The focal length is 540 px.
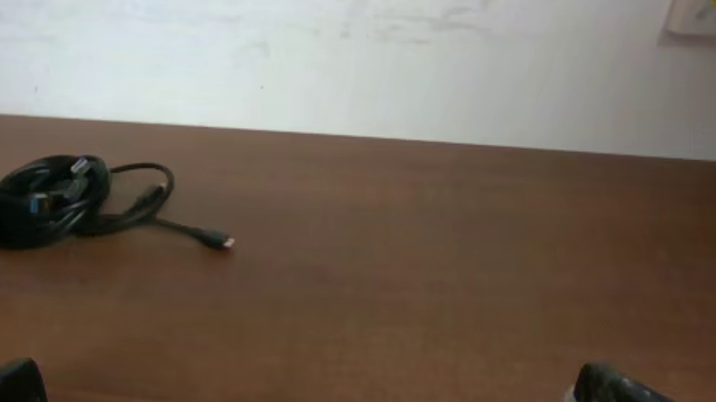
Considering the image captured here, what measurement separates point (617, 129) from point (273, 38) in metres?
0.396

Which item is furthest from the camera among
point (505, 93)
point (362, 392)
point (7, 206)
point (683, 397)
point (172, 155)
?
point (505, 93)

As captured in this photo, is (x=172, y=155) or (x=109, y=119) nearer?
(x=172, y=155)

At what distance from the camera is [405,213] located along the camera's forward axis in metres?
0.486

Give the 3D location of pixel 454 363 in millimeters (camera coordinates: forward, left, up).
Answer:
(336, -59, -100)

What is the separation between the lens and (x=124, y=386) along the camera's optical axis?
0.292 metres

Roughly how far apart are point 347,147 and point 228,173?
0.143 meters

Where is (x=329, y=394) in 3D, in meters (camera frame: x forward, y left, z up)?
(0.304, 0.017, -0.111)

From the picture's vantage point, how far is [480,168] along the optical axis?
58.1 centimetres

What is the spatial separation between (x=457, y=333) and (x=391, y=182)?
21.1 centimetres

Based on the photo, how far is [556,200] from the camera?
533 millimetres

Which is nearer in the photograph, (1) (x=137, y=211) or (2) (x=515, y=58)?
(1) (x=137, y=211)

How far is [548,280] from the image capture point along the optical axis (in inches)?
16.52

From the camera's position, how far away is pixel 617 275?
1.421 feet

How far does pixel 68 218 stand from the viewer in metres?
0.391

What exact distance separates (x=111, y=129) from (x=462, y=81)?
39.8cm

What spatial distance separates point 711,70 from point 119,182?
61.6 centimetres

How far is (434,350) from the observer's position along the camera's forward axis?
344 millimetres

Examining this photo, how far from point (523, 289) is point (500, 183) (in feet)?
0.556

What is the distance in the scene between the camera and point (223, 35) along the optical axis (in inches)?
22.24

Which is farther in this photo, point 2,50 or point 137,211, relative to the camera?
point 2,50

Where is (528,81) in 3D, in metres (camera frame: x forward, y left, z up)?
(0.596, -0.182, 0.129)

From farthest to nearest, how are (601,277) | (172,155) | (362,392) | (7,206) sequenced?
(172,155) > (601,277) > (7,206) > (362,392)
